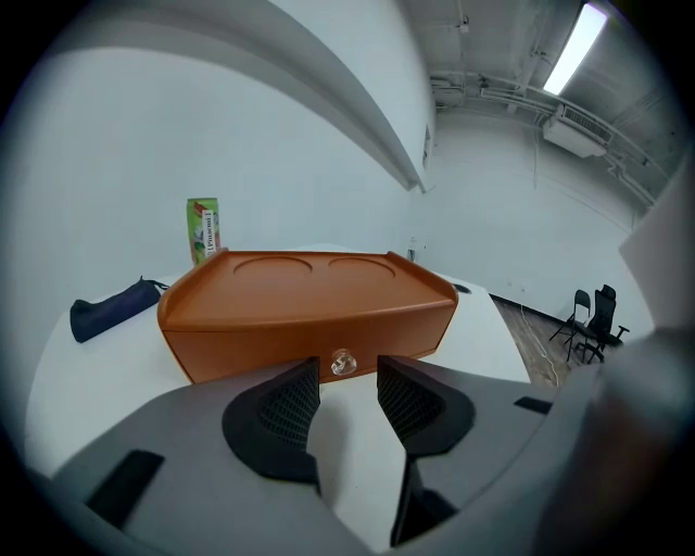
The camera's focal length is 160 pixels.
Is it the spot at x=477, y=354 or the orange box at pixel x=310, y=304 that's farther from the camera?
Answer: the spot at x=477, y=354
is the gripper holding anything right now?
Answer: no, its jaws are open with nothing held between them.
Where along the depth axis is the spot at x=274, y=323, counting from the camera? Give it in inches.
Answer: about 3.7 in
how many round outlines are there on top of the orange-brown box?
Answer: two
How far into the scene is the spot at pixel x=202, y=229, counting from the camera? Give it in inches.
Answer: about 8.7 in
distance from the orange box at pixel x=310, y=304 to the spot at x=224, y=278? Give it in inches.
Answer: about 3.6 in
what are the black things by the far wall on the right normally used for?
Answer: sitting on
